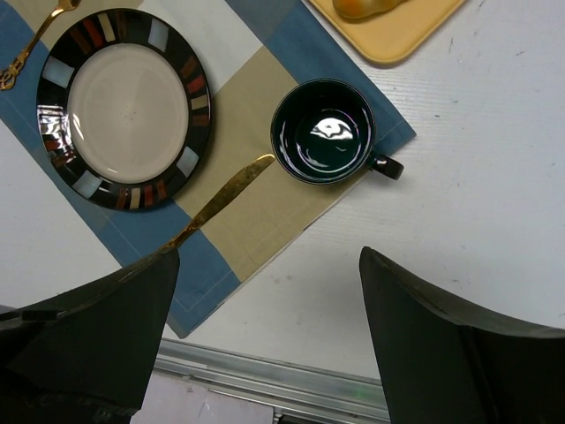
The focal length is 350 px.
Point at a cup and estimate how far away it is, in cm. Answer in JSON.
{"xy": [322, 127], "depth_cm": 36.5}
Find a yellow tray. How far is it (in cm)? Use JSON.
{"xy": [387, 37], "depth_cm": 34.7}
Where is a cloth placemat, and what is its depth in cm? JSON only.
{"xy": [258, 49], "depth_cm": 37.3}
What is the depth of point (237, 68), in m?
0.38
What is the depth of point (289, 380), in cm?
42.4
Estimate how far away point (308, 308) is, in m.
0.41
